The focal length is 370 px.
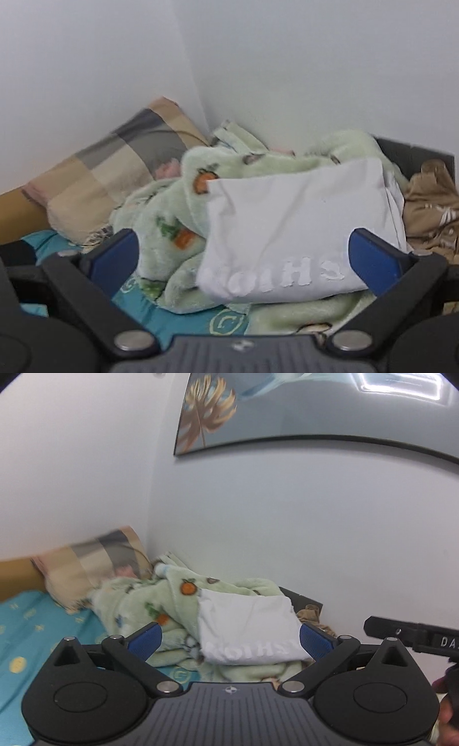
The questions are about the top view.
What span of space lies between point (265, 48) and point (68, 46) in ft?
2.82

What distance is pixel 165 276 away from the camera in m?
0.70

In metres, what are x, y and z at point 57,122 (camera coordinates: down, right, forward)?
(-0.241, -0.687, 1.354)

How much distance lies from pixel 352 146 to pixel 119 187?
2.825 feet

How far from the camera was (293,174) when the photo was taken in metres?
0.57

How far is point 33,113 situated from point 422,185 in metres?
1.38

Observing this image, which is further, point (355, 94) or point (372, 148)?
point (355, 94)

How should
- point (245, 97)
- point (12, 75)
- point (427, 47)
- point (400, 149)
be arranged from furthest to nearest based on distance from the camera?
1. point (12, 75)
2. point (245, 97)
3. point (400, 149)
4. point (427, 47)

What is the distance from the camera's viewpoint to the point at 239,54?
40.12 inches

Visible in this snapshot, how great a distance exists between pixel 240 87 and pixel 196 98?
0.45 meters

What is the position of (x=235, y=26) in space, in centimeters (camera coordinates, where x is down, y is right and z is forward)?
(-44.7, 1.6, 97.2)

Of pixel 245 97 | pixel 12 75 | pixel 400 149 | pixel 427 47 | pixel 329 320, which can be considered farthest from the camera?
pixel 12 75

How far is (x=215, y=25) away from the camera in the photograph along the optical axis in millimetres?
1083

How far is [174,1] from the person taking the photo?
1320 millimetres

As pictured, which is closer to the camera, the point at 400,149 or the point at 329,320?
the point at 329,320

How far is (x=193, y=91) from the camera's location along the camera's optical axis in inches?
59.52

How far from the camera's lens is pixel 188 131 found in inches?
53.46

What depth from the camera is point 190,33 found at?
1305mm

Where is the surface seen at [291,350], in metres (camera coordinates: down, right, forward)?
(0.028, 0.010, 0.057)

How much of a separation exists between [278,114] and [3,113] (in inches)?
42.67

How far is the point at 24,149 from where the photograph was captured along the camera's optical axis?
4.374ft

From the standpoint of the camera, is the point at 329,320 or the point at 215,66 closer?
the point at 329,320

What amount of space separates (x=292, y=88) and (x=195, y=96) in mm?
738
